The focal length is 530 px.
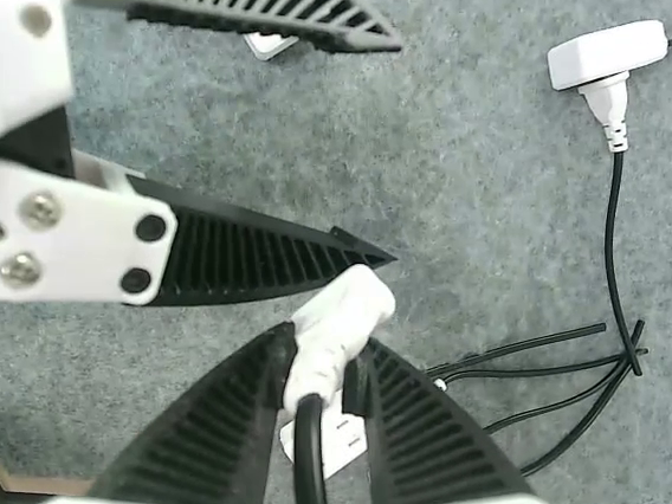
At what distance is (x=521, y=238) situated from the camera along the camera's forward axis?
0.283 meters

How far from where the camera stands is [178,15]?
0.334 feet

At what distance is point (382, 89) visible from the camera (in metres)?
0.262

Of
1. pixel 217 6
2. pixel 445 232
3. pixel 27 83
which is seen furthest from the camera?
pixel 445 232

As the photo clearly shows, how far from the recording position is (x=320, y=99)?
259mm

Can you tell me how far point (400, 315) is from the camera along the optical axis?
280 mm

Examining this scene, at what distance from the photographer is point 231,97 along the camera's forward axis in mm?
253

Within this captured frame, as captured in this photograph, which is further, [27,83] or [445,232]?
[445,232]

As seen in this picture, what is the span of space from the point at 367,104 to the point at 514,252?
110 mm

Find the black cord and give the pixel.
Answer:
(309, 472)

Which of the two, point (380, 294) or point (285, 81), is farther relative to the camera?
point (285, 81)

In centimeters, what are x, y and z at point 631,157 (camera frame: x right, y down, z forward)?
(16.1, -5.1, 28.6)

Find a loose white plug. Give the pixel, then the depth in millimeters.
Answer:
[336, 312], 114 millimeters

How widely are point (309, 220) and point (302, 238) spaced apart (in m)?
0.142

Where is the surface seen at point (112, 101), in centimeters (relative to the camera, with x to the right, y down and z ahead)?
(-10.0, -6.8, 24.7)

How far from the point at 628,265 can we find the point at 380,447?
0.259 m

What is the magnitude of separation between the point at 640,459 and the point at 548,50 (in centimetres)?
24.5

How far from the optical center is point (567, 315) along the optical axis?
0.294 meters

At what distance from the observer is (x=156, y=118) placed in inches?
9.86
